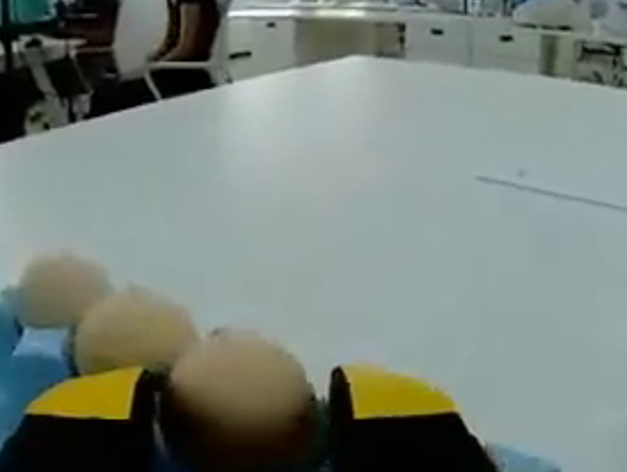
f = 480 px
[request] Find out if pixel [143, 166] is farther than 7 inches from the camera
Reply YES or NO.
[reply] YES
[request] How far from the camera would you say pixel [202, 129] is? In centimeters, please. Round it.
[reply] ~52 centimeters
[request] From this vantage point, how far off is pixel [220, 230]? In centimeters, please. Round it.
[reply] ~31 centimeters
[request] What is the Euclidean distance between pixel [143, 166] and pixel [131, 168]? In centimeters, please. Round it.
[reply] ~1 centimeter
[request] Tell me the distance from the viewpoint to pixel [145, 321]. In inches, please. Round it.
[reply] ~5 inches
